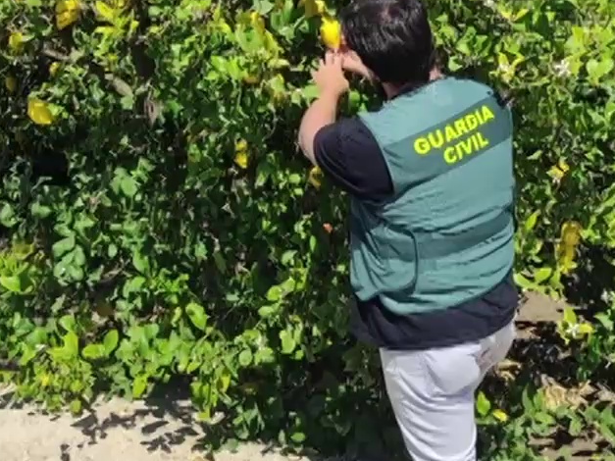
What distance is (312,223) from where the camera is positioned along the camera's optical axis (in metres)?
3.43

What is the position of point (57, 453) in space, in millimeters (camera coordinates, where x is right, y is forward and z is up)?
(-863, 4088, -763)

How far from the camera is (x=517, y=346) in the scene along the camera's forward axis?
4421 millimetres

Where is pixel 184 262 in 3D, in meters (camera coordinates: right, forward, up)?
(-0.40, 3.81, -0.10)

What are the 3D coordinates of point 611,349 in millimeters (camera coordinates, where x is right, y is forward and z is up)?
(968, 3721, -375)

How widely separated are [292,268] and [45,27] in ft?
3.39

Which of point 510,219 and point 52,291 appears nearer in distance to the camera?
point 510,219

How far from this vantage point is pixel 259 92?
3.13 metres

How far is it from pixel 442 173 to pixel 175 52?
0.91 metres

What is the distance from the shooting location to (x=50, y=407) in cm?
415

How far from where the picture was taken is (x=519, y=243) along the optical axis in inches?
131

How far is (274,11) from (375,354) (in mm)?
1093

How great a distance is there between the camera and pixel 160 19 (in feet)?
10.9

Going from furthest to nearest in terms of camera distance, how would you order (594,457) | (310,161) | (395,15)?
(594,457)
(310,161)
(395,15)

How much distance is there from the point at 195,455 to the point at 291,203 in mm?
991

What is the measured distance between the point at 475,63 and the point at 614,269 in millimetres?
1172

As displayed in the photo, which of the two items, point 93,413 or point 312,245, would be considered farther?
point 93,413

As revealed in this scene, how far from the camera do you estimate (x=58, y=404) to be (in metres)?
4.15

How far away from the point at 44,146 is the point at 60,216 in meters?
0.33

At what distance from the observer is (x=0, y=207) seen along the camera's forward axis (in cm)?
419

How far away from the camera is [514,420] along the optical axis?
373 cm

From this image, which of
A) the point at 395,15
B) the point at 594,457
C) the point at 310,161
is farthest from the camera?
the point at 594,457

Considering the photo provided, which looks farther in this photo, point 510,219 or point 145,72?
point 145,72
